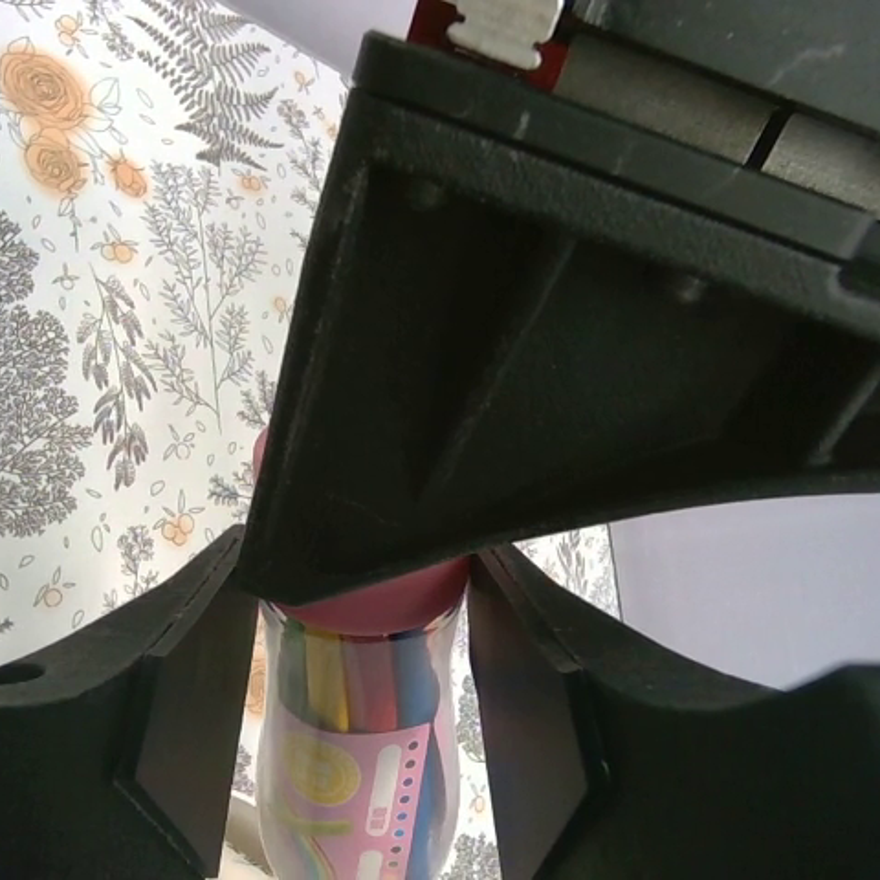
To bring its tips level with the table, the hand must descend 8 in.
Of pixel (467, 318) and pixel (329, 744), pixel (467, 318) is higher.
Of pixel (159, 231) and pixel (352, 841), pixel (352, 841) is higher.
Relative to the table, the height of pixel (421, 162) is 11 in.
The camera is 13 in above the table.
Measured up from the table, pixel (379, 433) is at 10 in.
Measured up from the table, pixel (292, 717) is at 8 in.
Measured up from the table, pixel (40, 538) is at 0 in.
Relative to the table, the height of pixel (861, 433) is 12 in.
